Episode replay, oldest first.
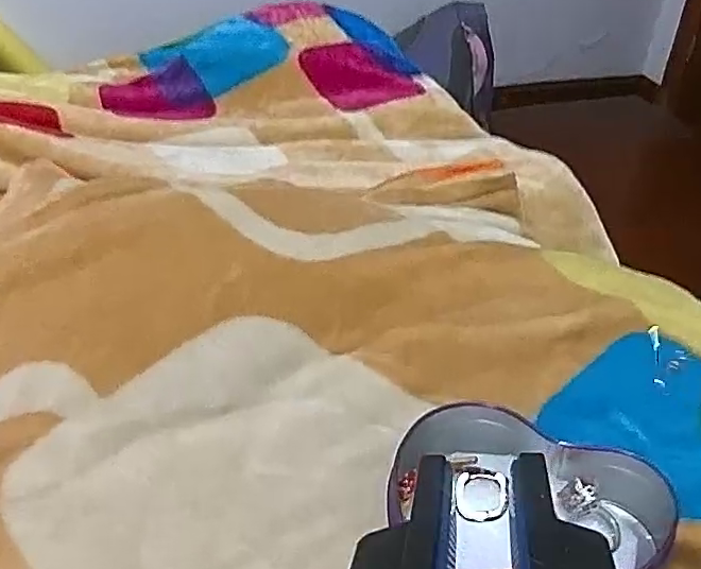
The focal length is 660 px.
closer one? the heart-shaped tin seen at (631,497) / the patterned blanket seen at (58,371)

the heart-shaped tin

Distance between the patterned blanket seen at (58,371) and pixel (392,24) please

145.0 cm

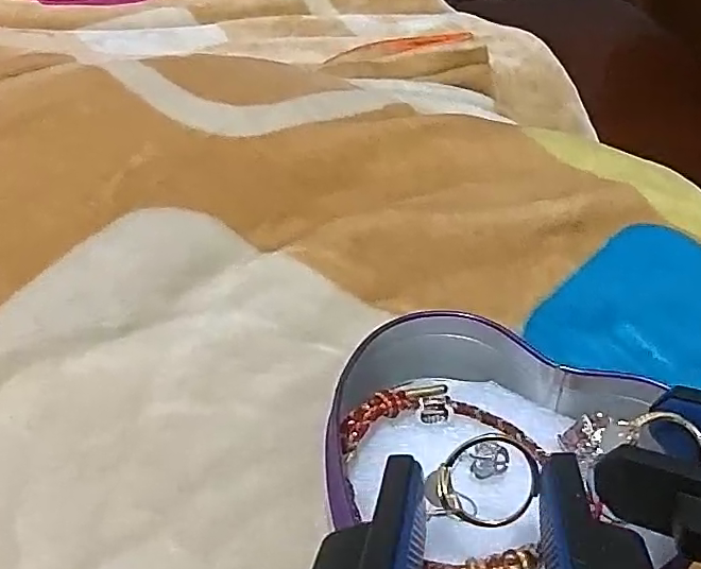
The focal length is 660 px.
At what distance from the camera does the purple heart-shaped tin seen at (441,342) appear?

17.8 cm

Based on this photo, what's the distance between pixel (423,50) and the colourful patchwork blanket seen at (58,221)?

28.2 cm

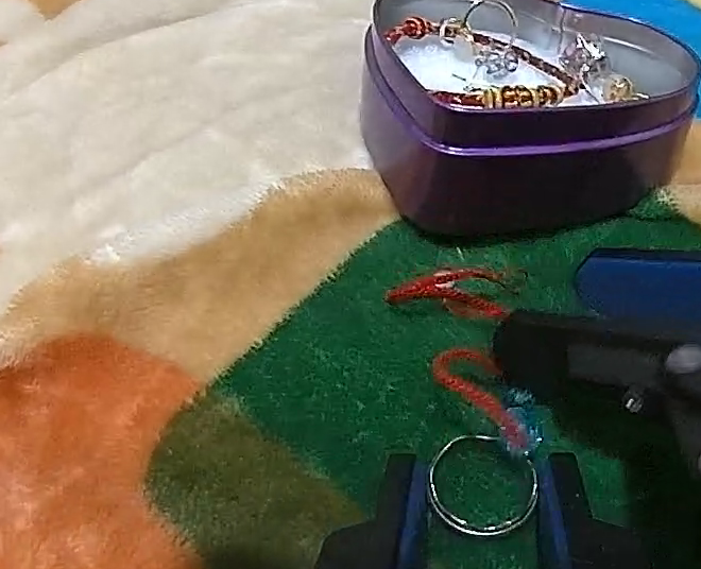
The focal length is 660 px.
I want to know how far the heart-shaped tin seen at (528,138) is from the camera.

14.0 cm

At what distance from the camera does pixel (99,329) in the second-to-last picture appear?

20.4 cm

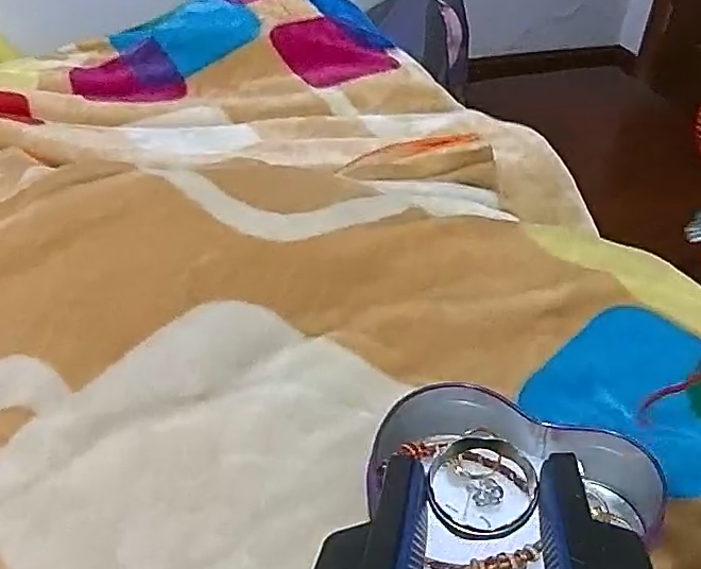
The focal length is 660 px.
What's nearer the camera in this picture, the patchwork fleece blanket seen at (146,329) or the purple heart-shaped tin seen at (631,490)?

the purple heart-shaped tin

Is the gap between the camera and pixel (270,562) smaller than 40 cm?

yes

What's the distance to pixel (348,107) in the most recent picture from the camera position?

61.2 cm

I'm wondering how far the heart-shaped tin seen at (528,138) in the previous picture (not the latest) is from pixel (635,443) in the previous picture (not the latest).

7.1 cm

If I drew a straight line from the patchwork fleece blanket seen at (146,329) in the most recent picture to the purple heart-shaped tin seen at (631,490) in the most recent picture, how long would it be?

20.4 cm

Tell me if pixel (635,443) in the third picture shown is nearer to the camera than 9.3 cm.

no

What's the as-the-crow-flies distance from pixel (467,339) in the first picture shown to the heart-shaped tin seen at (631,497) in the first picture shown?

11.6 cm

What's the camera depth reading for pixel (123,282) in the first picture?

29.7 cm

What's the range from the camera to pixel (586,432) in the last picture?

21.4 cm

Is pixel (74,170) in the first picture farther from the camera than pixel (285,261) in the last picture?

yes

